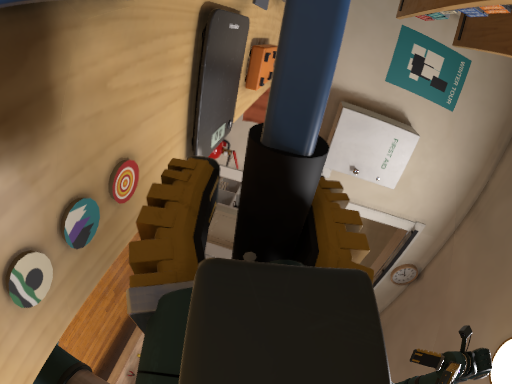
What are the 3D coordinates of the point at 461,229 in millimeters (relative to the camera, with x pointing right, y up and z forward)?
(1539, -281, 1460)

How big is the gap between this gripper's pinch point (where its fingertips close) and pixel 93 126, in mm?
127

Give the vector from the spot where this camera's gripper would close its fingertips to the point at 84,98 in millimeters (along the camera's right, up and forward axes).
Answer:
(-112, 66, 3)

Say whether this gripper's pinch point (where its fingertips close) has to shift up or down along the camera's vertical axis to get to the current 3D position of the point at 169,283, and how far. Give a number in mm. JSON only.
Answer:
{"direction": "down", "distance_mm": 23}

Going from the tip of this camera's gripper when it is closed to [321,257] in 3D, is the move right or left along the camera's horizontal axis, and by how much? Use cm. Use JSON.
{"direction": "right", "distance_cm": 2.6}

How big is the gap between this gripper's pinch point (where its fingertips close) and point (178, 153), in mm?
220

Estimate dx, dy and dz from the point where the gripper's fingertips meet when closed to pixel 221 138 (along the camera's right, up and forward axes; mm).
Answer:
(-59, 98, 303)

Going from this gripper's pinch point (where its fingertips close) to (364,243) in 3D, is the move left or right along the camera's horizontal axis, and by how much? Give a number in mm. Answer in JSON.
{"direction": "right", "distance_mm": 46}

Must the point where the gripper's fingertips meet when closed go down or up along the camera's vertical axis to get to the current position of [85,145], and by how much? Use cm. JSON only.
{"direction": "up", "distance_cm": 3.7}

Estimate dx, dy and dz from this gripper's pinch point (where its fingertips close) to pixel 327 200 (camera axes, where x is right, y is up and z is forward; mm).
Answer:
(34, 1, -16)

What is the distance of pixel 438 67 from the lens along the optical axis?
3.366 feet

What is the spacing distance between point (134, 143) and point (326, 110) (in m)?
1.310

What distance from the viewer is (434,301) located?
1.504 metres

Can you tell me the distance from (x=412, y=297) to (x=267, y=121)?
7.935ft

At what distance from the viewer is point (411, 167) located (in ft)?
4.563

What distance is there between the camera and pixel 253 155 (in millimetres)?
85

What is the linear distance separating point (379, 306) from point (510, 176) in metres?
1.760

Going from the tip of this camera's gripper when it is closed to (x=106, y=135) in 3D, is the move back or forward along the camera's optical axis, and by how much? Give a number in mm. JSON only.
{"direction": "forward", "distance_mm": 40}

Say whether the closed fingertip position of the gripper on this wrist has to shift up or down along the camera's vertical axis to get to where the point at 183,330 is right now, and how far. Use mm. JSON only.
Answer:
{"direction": "down", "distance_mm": 28}

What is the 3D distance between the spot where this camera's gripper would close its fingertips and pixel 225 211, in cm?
380.6
